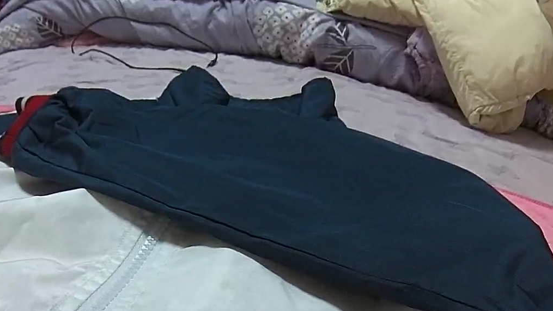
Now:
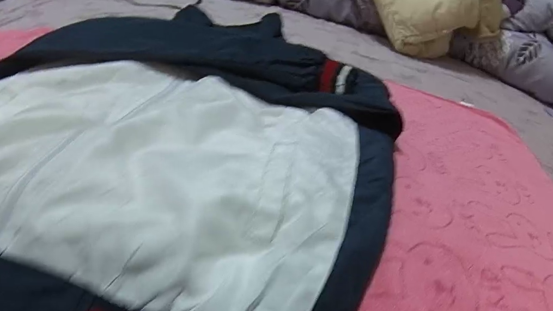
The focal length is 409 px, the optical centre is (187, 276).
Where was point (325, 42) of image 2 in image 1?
[386, 118]
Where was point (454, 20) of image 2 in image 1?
[538, 81]
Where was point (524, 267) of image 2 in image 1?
out of view
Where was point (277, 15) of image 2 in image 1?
[326, 83]
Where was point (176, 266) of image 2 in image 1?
out of view
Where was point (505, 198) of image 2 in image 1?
out of view
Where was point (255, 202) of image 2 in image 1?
out of view
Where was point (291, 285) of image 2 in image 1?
out of view
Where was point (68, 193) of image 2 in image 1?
out of view
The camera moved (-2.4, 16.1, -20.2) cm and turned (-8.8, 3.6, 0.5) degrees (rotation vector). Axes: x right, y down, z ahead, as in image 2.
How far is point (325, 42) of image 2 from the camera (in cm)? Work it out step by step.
Match in image 1: (386, 118)
Lens distortion: too large to triangulate
Estimated depth ≈ 67.3 cm
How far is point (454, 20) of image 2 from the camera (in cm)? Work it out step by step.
Match in image 1: (538, 81)
Lens distortion: too large to triangulate
Estimated depth ≈ 62.0 cm
